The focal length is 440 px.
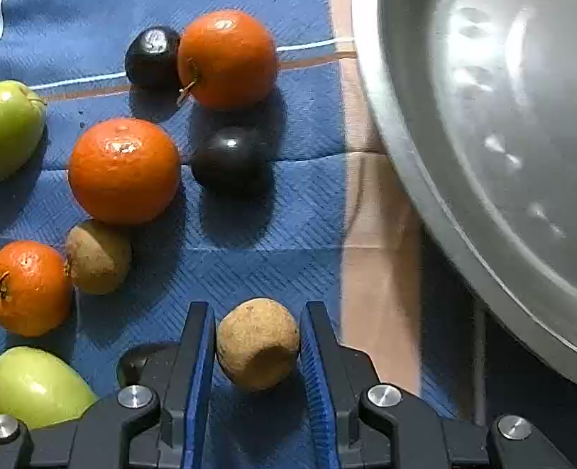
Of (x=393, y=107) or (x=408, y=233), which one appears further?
(x=408, y=233)

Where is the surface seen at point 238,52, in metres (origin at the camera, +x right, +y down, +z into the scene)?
(-0.016, -0.059, 0.131)

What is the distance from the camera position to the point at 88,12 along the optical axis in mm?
182

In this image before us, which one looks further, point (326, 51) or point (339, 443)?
point (326, 51)

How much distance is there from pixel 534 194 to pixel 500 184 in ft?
0.045

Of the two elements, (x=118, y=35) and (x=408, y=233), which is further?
(x=118, y=35)

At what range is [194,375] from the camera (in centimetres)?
8.3

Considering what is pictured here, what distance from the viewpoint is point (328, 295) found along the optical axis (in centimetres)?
14.1

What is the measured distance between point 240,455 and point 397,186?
105 millimetres

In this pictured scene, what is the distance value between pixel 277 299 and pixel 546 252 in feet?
0.309

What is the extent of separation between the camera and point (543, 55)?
14.3 cm

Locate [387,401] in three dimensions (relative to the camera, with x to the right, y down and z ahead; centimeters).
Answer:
(1.9, 3.2, 7.8)

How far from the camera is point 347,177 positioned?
144mm

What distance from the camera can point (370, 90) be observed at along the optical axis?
119 mm

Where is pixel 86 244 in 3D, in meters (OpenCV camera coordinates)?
(-0.068, 0.004, 0.136)

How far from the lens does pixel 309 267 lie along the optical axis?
0.471 ft

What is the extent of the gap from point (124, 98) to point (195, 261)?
3.10 inches

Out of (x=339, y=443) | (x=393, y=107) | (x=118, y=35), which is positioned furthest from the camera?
(x=118, y=35)

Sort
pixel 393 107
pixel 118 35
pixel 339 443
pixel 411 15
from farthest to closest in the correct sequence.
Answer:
pixel 118 35
pixel 411 15
pixel 393 107
pixel 339 443

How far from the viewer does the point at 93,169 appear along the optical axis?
130 millimetres

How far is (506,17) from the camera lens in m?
0.148

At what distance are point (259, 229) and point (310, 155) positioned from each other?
32 mm

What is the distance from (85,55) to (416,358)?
0.191 m
